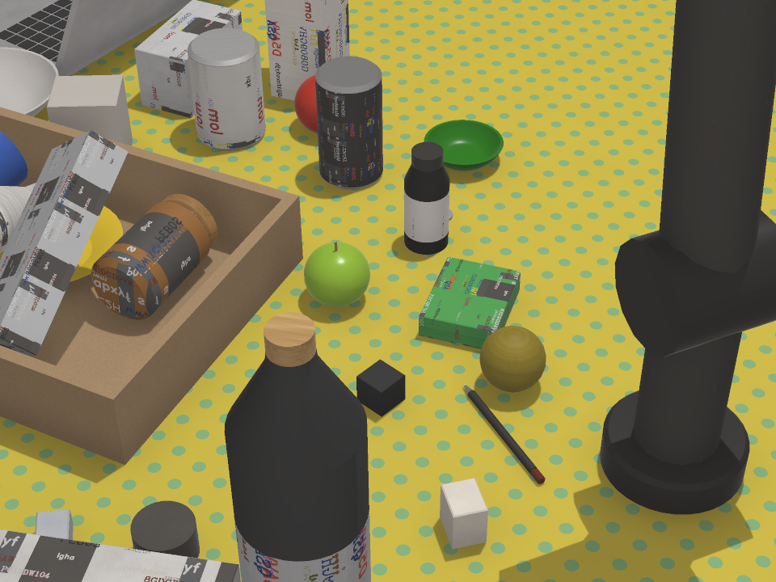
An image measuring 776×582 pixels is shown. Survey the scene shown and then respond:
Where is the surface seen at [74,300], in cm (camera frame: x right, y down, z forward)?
(-29.1, 0.9, 132.4)

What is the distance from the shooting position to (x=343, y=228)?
140.9 cm

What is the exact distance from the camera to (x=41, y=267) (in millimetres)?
1194

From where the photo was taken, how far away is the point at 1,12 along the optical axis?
1.72 meters

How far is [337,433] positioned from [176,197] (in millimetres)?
542

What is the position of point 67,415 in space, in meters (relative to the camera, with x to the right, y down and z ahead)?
(-0.262, 0.101, 1.164)

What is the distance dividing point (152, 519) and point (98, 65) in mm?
731

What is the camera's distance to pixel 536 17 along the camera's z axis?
5.663 feet

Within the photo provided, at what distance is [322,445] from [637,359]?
49.2 centimetres

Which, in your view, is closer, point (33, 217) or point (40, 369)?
point (40, 369)

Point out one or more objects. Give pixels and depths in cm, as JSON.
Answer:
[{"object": "can", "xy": [227, 88], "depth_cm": 146.0}, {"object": "ball", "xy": [512, 359], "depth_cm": 119.3}]

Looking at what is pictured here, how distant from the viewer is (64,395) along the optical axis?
1.15m

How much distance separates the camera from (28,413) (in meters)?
1.19

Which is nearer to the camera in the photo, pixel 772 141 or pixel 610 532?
pixel 610 532

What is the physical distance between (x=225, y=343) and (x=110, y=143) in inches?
7.99

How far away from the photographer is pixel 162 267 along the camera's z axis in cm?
127.6

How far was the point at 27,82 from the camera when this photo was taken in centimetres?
160.2

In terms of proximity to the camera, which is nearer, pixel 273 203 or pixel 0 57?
pixel 273 203
